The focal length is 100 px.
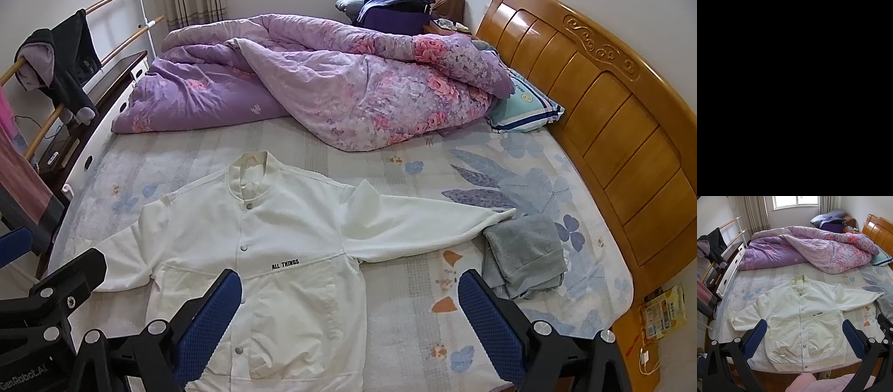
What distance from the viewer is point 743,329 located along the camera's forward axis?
568 mm

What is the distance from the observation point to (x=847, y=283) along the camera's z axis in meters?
0.731

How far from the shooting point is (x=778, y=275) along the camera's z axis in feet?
2.837

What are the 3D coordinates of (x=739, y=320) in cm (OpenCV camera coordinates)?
(-43.3, 20.0, 61.6)

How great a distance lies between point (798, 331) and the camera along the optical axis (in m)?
0.552

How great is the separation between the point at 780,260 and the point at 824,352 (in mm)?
867

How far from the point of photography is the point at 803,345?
49.6 cm

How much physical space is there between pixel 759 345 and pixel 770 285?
499mm

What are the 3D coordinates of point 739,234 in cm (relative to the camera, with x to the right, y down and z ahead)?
(-147.3, -149.3, 177.7)

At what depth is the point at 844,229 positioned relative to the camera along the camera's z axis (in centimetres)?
157.0

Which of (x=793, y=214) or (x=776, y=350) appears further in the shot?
(x=793, y=214)

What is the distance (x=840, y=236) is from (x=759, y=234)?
113.8 centimetres

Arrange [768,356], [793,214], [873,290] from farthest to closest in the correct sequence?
[793,214], [873,290], [768,356]

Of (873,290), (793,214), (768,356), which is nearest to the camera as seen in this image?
(768,356)

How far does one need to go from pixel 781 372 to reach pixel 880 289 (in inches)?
41.84

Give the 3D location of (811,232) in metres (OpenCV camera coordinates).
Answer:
(0.194, -0.812, 1.044)

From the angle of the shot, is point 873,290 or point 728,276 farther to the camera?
point 728,276

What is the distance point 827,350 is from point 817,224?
2.543 metres

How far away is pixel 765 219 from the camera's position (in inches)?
86.70

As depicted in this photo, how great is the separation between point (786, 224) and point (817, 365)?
338.1cm

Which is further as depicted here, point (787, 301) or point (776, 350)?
point (787, 301)

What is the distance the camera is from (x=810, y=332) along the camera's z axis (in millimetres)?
538

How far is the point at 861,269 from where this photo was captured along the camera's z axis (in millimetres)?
807
